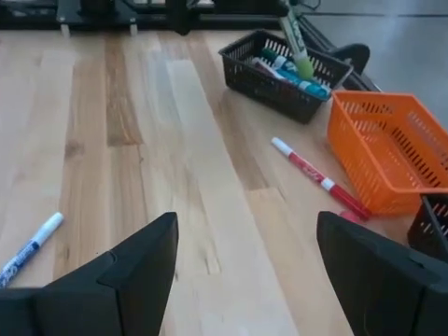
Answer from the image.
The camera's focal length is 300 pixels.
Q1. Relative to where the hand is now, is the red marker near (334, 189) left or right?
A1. right

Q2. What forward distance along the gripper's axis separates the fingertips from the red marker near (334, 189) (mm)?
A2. 194

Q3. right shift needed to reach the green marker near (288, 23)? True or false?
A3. True.

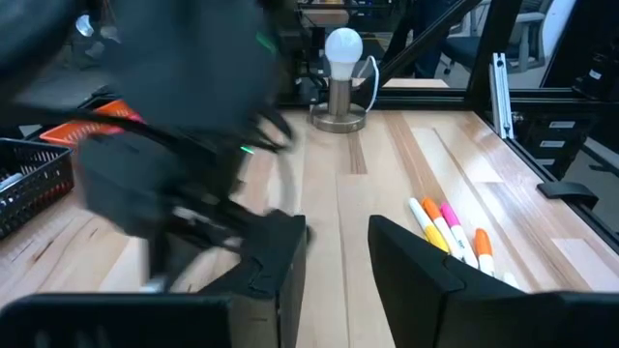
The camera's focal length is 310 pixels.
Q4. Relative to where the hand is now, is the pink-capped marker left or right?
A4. right

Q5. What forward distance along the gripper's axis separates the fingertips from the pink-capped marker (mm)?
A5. 213

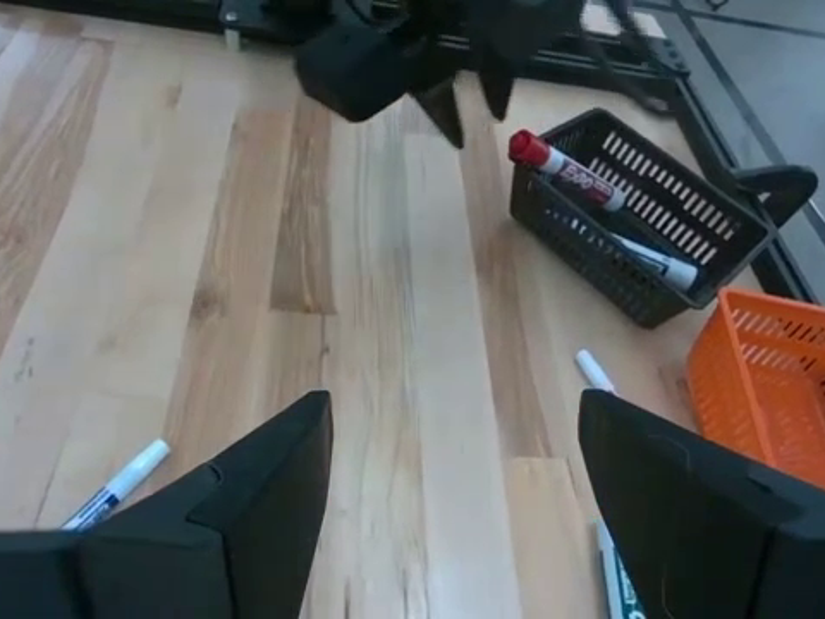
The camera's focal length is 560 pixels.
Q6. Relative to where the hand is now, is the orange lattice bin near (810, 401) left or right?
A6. right

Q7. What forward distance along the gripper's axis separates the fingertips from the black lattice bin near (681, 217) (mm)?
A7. 312

